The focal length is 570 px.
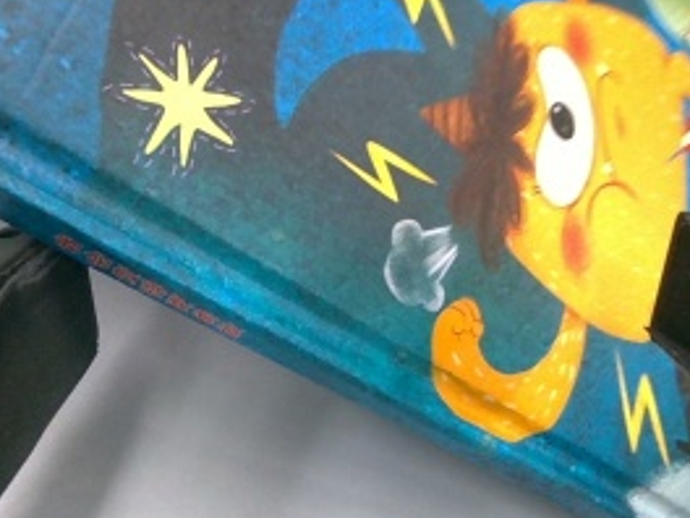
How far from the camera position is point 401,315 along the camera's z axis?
0.094 metres

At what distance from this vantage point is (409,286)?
9.5cm

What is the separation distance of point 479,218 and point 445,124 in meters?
0.018

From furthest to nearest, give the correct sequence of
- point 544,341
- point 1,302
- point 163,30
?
point 544,341 → point 163,30 → point 1,302

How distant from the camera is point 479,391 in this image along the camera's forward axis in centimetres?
9.8

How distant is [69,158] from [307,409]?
8.4 cm

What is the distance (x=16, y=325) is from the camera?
2.65 inches

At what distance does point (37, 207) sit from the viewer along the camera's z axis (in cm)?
7.5

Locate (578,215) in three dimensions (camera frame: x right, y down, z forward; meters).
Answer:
(0.047, -0.009, 0.115)

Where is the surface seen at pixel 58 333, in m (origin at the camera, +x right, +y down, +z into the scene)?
(-0.039, 0.010, 0.076)

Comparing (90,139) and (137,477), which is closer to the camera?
(90,139)

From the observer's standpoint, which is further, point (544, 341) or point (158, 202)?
point (544, 341)

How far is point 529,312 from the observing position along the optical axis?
105mm

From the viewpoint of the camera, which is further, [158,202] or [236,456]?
[236,456]

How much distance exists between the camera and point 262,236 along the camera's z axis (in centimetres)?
8.7

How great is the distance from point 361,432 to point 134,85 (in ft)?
0.320

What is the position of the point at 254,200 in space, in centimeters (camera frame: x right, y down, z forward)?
(-1.4, -0.9, 8.7)

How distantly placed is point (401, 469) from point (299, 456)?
0.088 feet

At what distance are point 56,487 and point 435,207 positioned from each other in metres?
0.090

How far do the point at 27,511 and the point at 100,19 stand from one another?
0.292 ft

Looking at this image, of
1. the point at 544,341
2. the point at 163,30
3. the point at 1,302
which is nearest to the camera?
the point at 1,302

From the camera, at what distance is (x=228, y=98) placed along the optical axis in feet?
0.288

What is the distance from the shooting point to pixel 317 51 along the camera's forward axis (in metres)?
0.096
